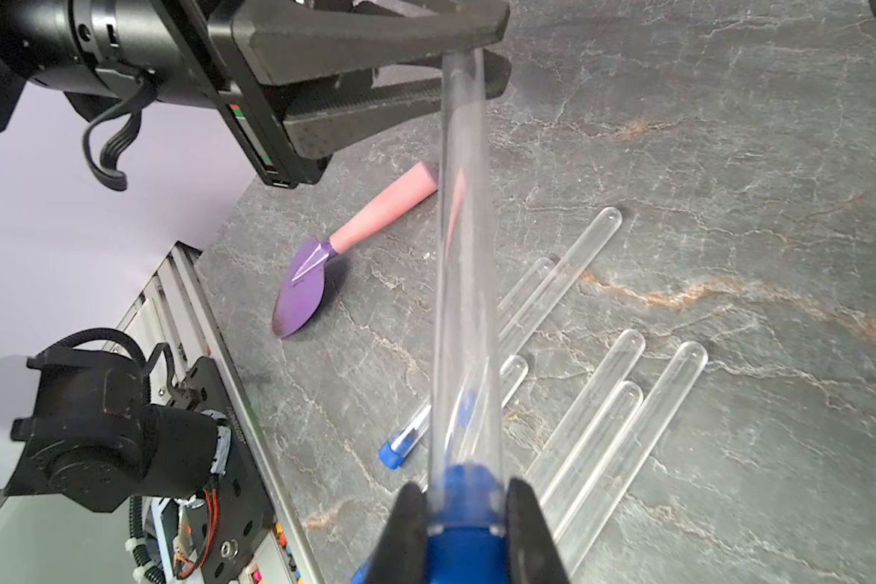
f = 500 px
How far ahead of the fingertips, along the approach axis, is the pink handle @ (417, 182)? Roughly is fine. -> Around 312 mm to go.
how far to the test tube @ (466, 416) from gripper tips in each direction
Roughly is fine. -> 1 mm to the right, 18 mm up and 6 mm forward, relative to the hand.
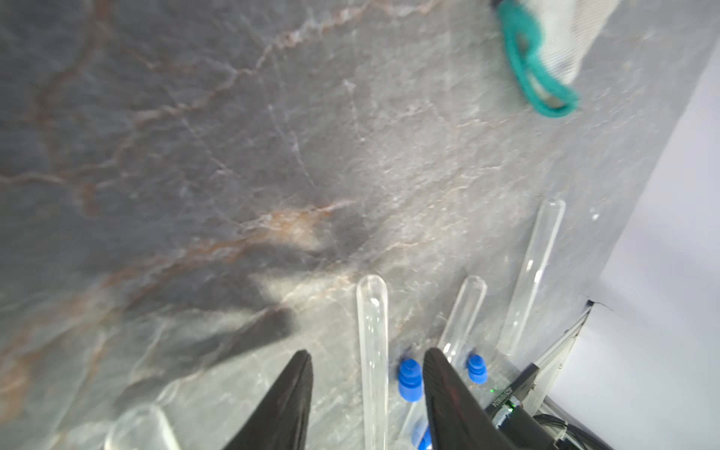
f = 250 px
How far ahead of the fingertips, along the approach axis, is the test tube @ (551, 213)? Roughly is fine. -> Around 106 mm to go.
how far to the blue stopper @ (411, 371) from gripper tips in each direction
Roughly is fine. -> 31 mm to the right, 63 mm down and 40 mm forward, relative to the hand.
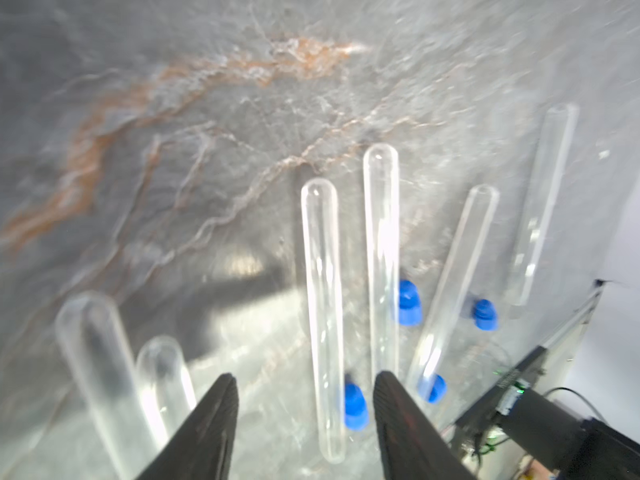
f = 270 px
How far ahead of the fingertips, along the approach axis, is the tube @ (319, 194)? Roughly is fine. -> Around 42 mm to go.
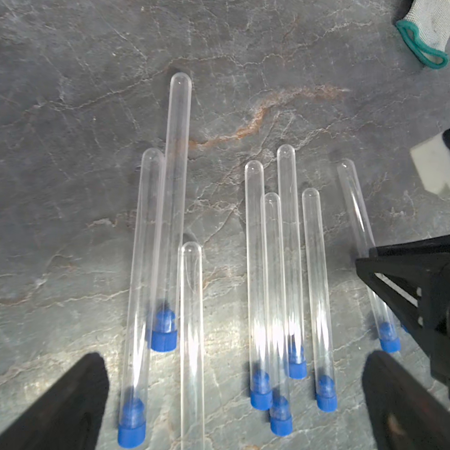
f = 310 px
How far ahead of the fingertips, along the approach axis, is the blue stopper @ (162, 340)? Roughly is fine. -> Around 64 mm to go.
